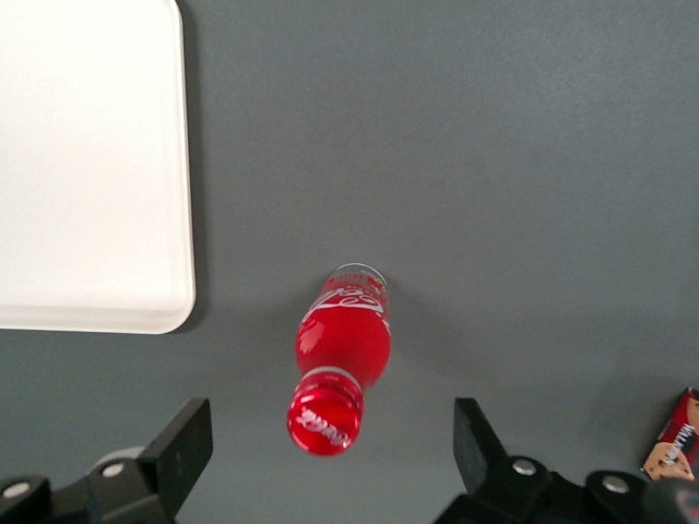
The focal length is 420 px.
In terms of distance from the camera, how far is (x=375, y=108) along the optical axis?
0.308 metres

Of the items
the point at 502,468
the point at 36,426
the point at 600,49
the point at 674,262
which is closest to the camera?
the point at 502,468

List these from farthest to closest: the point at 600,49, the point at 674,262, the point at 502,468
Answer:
the point at 674,262 > the point at 600,49 > the point at 502,468

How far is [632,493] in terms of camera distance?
0.280ft

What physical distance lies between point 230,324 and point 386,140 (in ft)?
0.623

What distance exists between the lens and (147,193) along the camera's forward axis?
32.4 centimetres

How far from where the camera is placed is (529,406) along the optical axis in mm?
343

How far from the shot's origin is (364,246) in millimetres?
326

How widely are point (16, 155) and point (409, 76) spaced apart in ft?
1.005

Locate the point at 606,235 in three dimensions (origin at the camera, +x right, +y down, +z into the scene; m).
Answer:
(0.191, -0.021, 0.317)

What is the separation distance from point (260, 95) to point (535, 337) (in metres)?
0.282

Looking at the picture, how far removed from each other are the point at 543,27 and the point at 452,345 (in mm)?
242

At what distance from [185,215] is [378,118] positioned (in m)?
0.165

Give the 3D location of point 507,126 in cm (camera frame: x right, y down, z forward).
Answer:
(11.1, -10.0, 30.6)

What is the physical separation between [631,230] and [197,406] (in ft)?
1.066

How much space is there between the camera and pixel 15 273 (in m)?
0.340

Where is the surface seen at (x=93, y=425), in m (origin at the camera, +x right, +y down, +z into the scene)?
(-0.227, 0.142, 0.362)

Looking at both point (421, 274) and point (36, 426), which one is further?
point (36, 426)

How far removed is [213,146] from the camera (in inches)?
12.48

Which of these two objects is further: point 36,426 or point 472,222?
point 36,426

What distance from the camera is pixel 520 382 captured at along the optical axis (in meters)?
0.340

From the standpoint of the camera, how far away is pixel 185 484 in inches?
4.71
